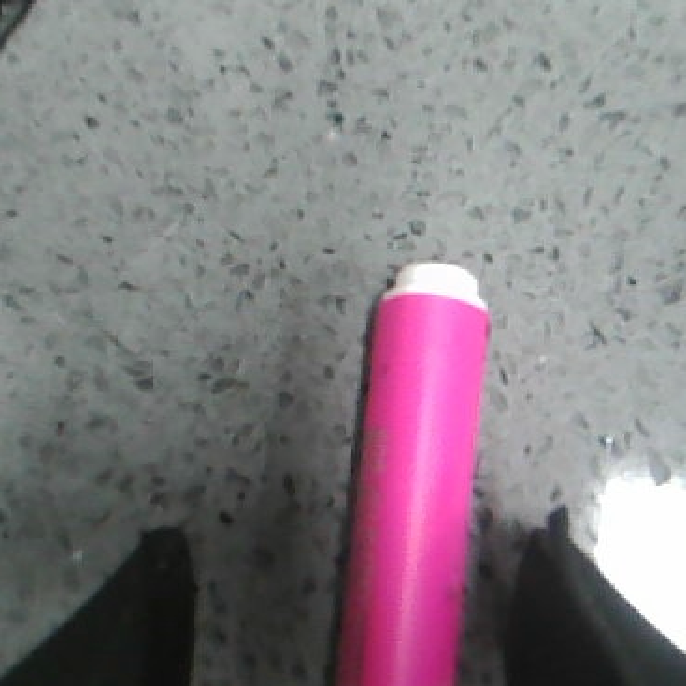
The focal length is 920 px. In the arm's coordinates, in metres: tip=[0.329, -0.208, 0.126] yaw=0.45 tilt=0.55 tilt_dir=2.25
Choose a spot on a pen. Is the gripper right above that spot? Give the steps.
Pen: at (414, 561)
Spot straight below the gripper: (357, 596)
Error right in the picture: about 0.007 m
Error up in the picture: about 0.005 m
Picture right, in the arm's axes = (cos(yaw), sin(yaw)) = (cos(0.45), sin(0.45)) = (0.900, 0.435)
Picture up, in the arm's axes = (-sin(yaw), cos(yaw)) = (-0.435, 0.900)
Move = error right * picture right + error up * picture up = 0.007 * (0.900, 0.435) + 0.005 * (-0.435, 0.900) = (0.004, 0.008) m
Target = tip + move = (0.329, -0.208) + (0.004, 0.008) = (0.333, -0.200) m
Distance to move = sqrt(0.004^2 + 0.008^2) = 0.009 m
Lined up (within 0.02 m)? 0.009 < 0.02, so yes
